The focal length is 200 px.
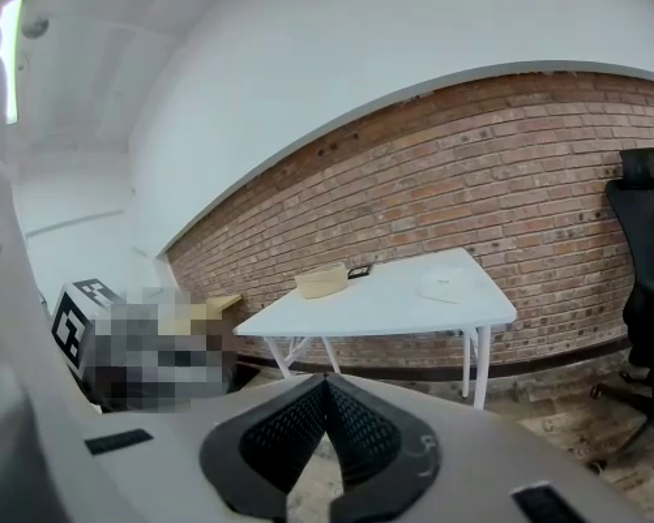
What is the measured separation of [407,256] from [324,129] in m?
0.686

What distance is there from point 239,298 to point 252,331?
3.322 feet

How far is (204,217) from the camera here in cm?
150.1

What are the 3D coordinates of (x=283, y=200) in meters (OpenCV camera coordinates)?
(-0.244, -0.353, 1.108)

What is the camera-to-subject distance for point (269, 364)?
1.575 meters

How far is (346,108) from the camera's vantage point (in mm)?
712

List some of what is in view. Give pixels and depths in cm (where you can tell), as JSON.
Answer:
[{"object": "brick wall", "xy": [495, 162], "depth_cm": 61.8}, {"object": "marker cube", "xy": [77, 321]}, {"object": "white table", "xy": [392, 301], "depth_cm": 47.8}]

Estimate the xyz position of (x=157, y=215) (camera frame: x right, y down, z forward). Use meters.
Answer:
(-1.729, -0.513, 1.664)

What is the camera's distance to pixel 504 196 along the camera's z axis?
631 mm

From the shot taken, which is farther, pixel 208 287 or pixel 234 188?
pixel 208 287

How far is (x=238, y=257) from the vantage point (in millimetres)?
1410

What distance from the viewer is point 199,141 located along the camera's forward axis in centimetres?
113.1

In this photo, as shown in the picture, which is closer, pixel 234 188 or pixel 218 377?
pixel 218 377

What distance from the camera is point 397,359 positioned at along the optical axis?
103.1cm

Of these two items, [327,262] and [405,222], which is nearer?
[405,222]

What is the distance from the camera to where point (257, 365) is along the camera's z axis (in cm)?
165.5

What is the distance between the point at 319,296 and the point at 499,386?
3.500 ft

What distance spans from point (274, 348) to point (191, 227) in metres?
1.483
